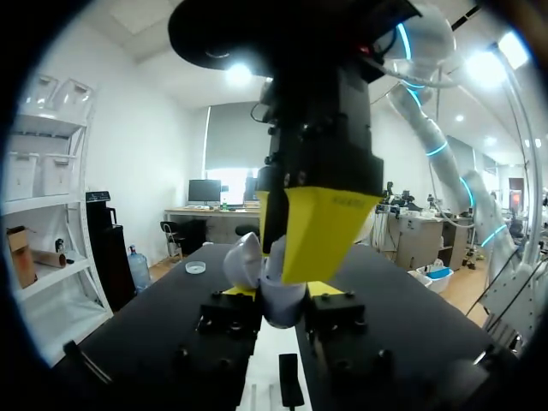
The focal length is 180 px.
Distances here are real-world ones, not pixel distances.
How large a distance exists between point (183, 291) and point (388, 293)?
460mm

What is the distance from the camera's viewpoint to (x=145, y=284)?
49.79 inches

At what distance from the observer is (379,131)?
8.718 feet

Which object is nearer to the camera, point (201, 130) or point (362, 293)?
point (362, 293)

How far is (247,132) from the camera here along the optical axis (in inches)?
108.86

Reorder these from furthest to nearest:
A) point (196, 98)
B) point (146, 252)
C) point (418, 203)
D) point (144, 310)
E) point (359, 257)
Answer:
point (418, 203) → point (196, 98) → point (146, 252) → point (359, 257) → point (144, 310)

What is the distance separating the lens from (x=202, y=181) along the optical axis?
248.4cm

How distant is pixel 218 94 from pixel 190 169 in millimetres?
1368

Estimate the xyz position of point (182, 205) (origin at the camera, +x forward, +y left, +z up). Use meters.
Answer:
(2.632, 1.625, 0.073)

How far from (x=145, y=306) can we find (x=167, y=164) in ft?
8.367

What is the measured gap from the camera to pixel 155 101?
5.485ft

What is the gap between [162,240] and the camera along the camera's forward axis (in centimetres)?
209.9

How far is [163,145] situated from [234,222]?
5.195 feet

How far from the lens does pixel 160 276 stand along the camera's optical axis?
1635mm

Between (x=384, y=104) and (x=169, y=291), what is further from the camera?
(x=384, y=104)

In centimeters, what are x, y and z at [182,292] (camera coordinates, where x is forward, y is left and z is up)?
(32.9, 22.3, -18.6)

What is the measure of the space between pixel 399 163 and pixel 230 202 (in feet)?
9.522

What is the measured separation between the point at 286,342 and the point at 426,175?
12.003ft

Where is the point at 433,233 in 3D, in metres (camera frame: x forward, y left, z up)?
(1.368, -1.572, -0.247)

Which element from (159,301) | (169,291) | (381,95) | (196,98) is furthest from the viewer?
(196,98)

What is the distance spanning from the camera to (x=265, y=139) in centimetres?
277.2

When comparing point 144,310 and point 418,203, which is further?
point 418,203

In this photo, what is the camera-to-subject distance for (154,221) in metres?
1.959
